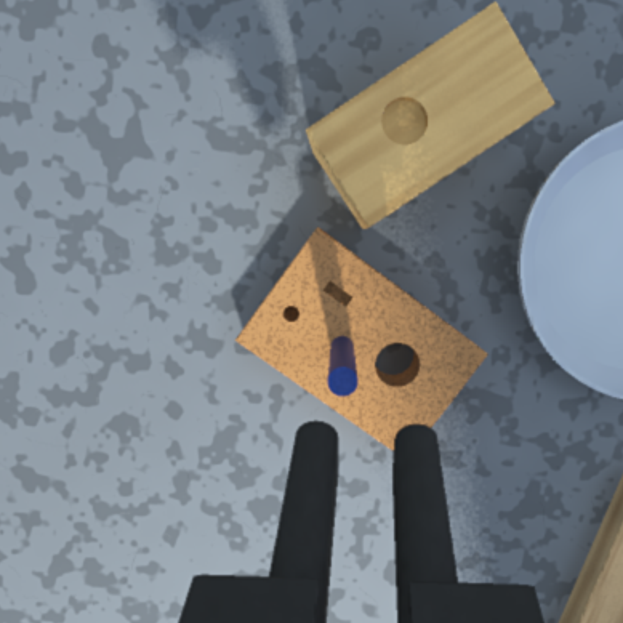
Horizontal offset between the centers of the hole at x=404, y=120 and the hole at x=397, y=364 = 8.5 cm
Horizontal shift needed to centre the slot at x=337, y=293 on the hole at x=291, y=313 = 1.9 cm
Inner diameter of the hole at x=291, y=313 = 0.6 cm
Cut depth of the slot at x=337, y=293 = 0.5 cm
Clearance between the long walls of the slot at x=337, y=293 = 0.5 cm
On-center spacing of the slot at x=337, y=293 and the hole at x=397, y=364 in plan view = 3.6 cm
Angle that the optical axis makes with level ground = 82 degrees
